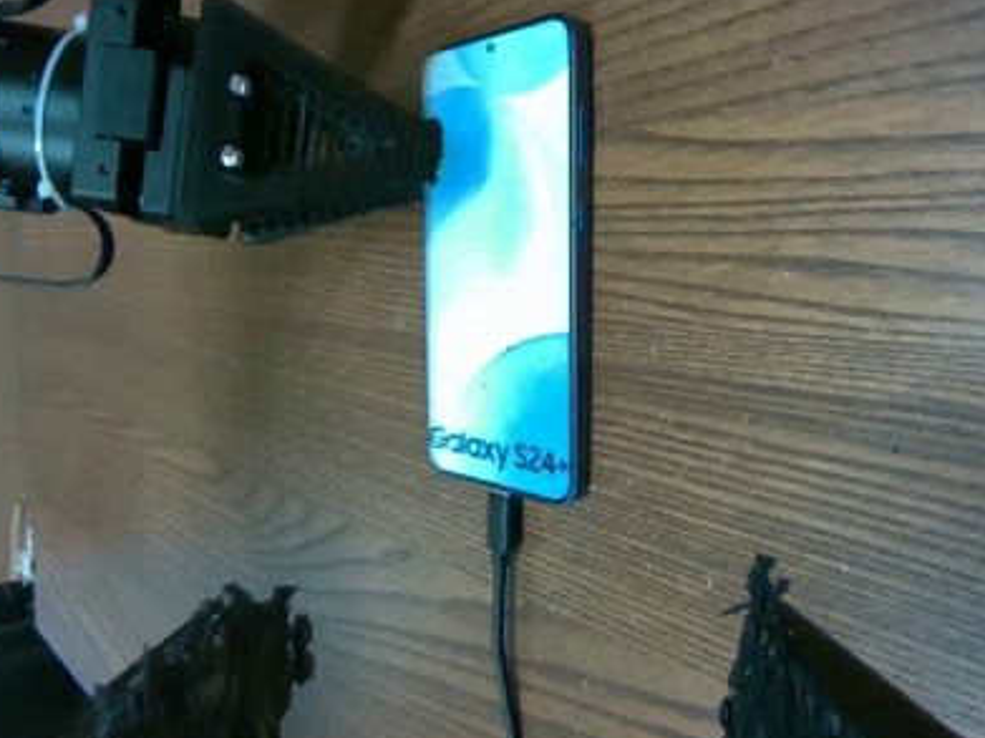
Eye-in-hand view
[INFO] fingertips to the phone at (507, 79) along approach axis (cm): 21.4
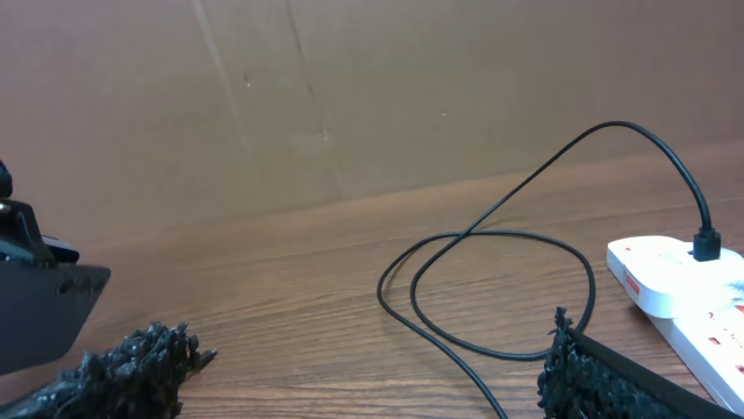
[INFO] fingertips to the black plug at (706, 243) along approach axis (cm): 15.2
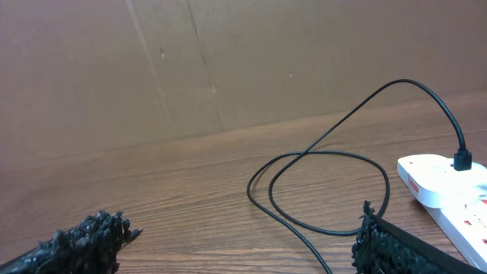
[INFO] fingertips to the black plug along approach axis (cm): 15.2
